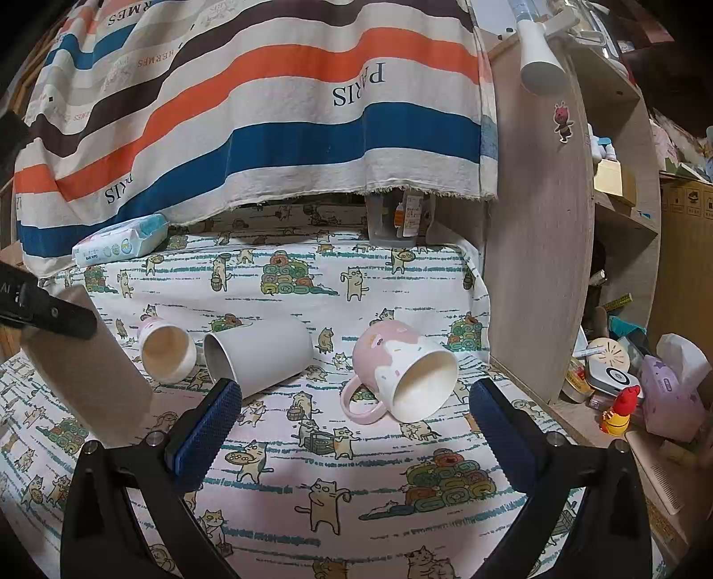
At what distance from the camera does the grey cup seen at (x=263, y=356) appear? (in mm) Answer: 264
Taking the point at (x=460, y=432) as the closer one, how much farther is the point at (x=506, y=347)? (in mm) Answer: 114
Given the point at (x=258, y=192) and the pink mug seen at (x=401, y=374), return the one farther from the camera. Answer: point at (x=258, y=192)
Not the pixel distance, the real one: how far is the grey cup seen at (x=263, y=356) from the pink mug seen at (x=401, y=374)? (in mm) Answer: 139
Please determine how far apart the point at (x=321, y=163) and the point at (x=258, y=192) are. (in mm) Answer: 106
How far back from the lens is the point at (x=368, y=390)? (in mm) Answer: 308
What's the depth to the point at (x=341, y=119)? (in mm) Answer: 344
Is the point at (x=321, y=163) less than 200 mm out from the lens? Answer: Nope.
